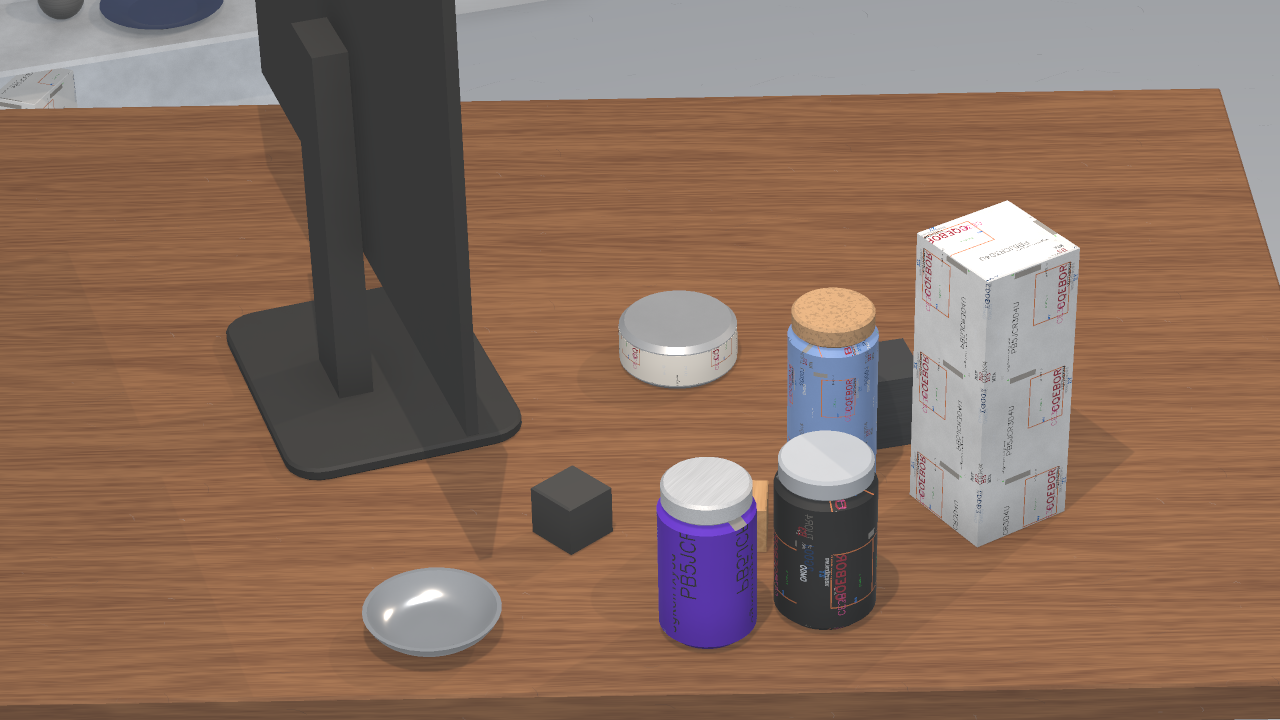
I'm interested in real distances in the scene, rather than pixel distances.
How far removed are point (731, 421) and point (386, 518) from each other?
0.260 m

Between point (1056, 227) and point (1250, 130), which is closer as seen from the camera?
point (1056, 227)

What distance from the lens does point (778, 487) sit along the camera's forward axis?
2127mm

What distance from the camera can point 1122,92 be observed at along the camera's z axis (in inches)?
108.94

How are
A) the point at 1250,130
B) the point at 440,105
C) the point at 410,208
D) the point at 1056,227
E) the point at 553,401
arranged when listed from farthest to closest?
the point at 1250,130, the point at 1056,227, the point at 553,401, the point at 410,208, the point at 440,105

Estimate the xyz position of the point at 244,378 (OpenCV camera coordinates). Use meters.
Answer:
(-0.284, 0.013, 2.422)

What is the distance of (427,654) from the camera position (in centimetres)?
212.6

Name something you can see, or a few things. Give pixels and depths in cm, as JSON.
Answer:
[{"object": "can", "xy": [678, 339], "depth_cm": 239.6}, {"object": "jar", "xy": [707, 553], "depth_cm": 210.2}]

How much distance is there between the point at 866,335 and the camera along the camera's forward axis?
2.216m

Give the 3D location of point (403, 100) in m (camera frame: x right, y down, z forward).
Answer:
(-0.149, -0.163, 2.125)

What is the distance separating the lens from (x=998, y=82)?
4438 mm

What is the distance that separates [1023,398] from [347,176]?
48.3cm

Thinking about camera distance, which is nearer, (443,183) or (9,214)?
(443,183)

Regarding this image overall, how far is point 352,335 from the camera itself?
236.2 cm

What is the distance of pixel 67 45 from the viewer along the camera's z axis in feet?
13.180

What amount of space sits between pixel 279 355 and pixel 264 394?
0.169 ft

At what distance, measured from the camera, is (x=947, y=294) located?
2.170 metres

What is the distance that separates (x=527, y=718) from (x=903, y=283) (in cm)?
55.6
